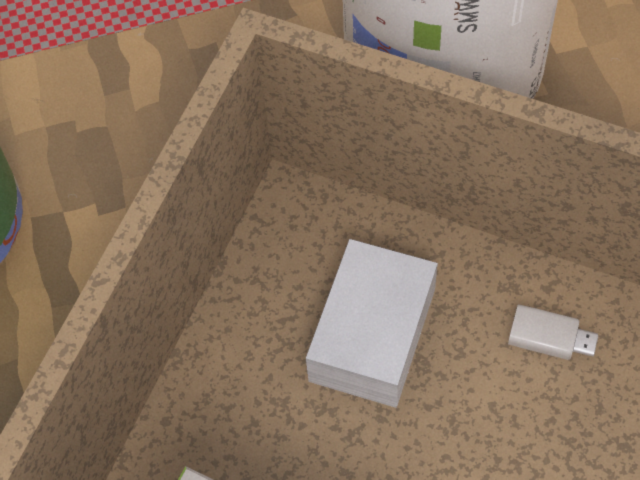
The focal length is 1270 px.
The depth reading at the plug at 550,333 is 41 centimetres.
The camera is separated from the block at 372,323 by 40 centimetres.
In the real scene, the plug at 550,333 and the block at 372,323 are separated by 6 centimetres, point to point.
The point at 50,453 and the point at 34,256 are 11 centimetres apart.
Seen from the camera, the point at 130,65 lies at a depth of 48 centimetres.
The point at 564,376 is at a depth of 41 centimetres.
